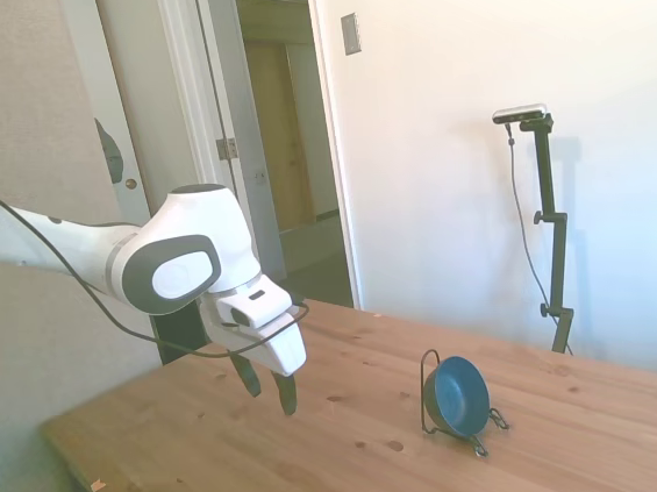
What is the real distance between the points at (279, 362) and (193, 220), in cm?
21.0
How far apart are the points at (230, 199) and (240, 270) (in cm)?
9.2
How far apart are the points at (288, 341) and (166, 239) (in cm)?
19.6
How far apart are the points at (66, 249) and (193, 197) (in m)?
0.16
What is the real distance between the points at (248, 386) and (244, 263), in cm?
23.3
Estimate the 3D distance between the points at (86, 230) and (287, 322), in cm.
27.1
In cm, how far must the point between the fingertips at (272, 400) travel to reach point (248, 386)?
4.6
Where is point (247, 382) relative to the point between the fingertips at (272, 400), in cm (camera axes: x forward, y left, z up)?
0.9, 4.2, 2.6
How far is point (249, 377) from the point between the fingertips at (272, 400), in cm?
5.2
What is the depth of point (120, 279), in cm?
49.8
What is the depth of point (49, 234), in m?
0.52
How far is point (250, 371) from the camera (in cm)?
71.5
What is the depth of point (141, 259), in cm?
49.2
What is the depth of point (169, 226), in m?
0.53
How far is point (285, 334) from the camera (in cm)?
58.6
